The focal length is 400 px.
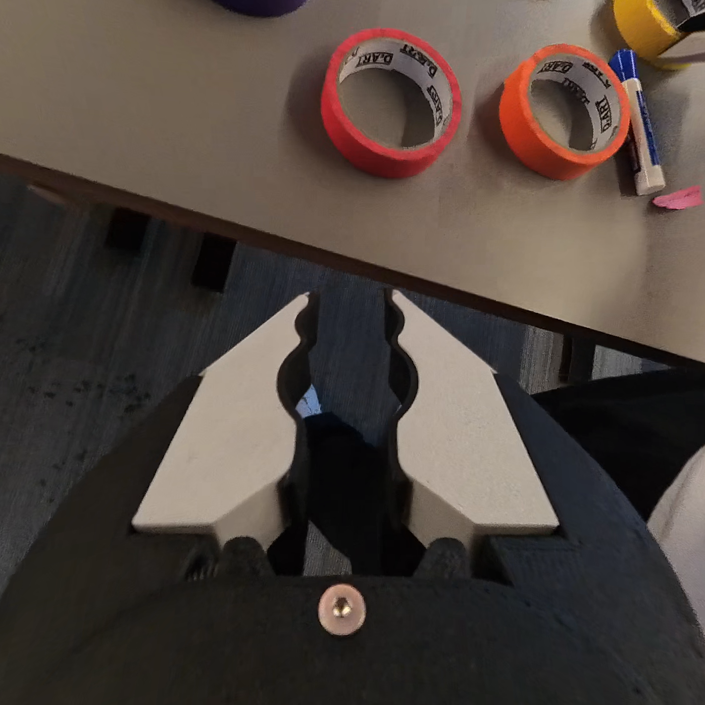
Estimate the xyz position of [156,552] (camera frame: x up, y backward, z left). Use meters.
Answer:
(-0.030, -0.062, 0.030)

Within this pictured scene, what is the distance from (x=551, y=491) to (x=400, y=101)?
299 millimetres

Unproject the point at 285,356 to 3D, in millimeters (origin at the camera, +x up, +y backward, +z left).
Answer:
(0, -101, 17)

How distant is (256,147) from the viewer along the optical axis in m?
0.26

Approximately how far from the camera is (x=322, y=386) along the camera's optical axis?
39.76 inches

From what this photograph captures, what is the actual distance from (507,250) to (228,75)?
229mm

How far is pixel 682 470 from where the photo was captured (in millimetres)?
232

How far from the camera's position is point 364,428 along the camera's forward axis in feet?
3.36

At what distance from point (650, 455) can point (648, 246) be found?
0.17 m

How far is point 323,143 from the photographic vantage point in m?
0.27

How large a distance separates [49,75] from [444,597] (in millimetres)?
333

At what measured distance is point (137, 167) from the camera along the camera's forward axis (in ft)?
0.79

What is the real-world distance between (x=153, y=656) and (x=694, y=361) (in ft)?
1.34

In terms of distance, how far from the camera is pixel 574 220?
0.31 metres

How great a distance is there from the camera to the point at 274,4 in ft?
0.84

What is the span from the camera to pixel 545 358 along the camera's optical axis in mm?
1147

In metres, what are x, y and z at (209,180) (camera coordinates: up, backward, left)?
(0.111, -0.250, 0.091)

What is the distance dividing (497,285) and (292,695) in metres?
0.28
